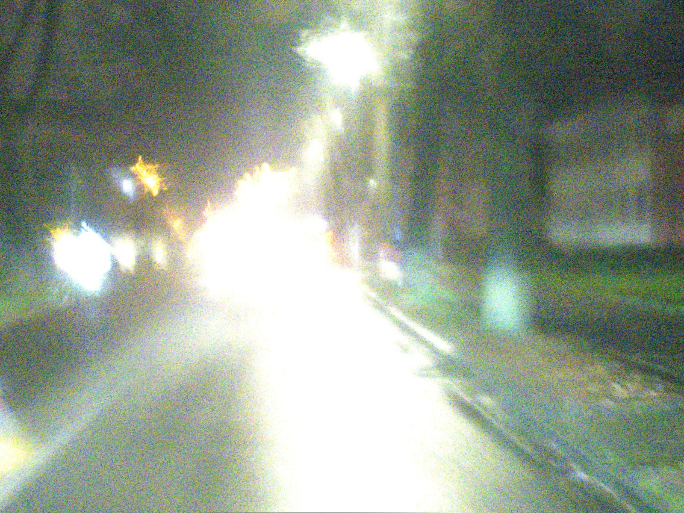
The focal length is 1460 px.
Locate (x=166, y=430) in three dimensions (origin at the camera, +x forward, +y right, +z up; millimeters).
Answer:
(11040, -1330, -1306)

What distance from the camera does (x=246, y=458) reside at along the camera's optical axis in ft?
31.1

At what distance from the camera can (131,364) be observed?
52.2 feet

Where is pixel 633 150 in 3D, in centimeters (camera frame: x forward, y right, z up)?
(6619, 1311, 474)

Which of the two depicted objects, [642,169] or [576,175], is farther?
[576,175]

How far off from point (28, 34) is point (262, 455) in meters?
23.3

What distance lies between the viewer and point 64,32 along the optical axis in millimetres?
31754

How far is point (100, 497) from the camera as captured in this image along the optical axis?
8.02 m

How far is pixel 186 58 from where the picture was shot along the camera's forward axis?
69264mm

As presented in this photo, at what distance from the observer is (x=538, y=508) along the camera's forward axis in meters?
8.04

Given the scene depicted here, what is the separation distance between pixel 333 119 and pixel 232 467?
186ft

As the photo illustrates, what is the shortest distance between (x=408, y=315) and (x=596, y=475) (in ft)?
52.5

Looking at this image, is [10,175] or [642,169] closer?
[10,175]

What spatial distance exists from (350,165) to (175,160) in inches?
370

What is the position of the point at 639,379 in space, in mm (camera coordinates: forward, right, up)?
(12819, 2589, -1066)

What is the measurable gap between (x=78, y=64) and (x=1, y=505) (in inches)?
976

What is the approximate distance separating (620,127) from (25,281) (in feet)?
141

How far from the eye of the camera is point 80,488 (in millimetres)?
8329

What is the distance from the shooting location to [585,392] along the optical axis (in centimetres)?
1207

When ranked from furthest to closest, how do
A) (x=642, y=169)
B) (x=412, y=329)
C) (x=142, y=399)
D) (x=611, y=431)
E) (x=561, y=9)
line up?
1. (x=642, y=169)
2. (x=412, y=329)
3. (x=561, y=9)
4. (x=142, y=399)
5. (x=611, y=431)

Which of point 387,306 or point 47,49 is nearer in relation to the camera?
point 387,306

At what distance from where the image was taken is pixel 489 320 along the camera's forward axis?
21489 mm

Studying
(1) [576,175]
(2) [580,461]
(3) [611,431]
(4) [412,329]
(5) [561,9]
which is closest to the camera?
(2) [580,461]
